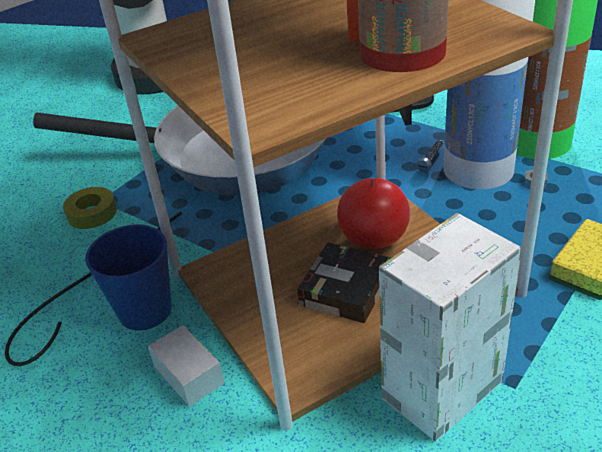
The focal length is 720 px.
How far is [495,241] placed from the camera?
1.845 ft

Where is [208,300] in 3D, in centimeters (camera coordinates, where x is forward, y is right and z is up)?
(76.0, -9.7, -7.8)

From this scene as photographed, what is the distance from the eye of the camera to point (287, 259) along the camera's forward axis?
799 millimetres

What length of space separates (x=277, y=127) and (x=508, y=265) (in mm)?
212

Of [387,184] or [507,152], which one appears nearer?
[387,184]

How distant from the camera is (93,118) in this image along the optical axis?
1108 mm

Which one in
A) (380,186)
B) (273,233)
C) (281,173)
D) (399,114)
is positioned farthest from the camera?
(399,114)

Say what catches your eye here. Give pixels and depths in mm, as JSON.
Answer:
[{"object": "box", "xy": [186, 365], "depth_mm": 663}]

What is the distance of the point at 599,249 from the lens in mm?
743

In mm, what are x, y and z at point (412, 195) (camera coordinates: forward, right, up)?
(887, 137, 38)

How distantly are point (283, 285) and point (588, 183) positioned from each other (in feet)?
1.318

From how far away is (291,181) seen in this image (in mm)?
931

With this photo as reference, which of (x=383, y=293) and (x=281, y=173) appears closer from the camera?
(x=383, y=293)

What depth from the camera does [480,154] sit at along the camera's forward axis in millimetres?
854

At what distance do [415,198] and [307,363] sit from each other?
0.955 ft

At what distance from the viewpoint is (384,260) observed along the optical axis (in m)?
0.747

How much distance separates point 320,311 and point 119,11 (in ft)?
2.061

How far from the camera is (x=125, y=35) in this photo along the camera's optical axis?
0.630m
